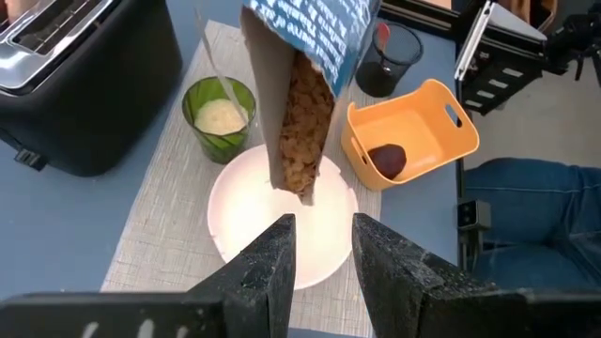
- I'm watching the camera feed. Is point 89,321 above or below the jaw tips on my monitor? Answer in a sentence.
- In the frame, point 89,321 is below the jaw tips.
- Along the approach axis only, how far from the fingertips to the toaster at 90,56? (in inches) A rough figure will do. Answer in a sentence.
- The remaining forward travel before the fingers are even with the toaster at 90,56 is 9 in.
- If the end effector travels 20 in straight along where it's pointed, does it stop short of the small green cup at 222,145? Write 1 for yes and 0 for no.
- 0
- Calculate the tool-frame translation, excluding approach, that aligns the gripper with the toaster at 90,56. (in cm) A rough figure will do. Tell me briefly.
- Move 23 cm left and 6 cm up.
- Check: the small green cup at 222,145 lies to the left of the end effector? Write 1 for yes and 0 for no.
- 1
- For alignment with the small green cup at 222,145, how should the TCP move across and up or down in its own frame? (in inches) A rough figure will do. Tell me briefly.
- It's 5 in left and 2 in down.
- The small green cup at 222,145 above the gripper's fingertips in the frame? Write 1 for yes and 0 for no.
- 1.
